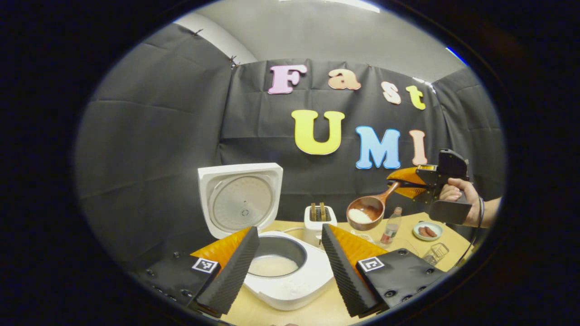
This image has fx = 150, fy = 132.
closer to camera (the rice cooker seen at (290, 267) vs the surface at (193, 120)): rice cooker seen at (290, 267)
distance camera to the surface at (373, 93) (inches): 33
deeper of the surface at (240, 200) and the surface at (306, 158): surface at (306, 158)
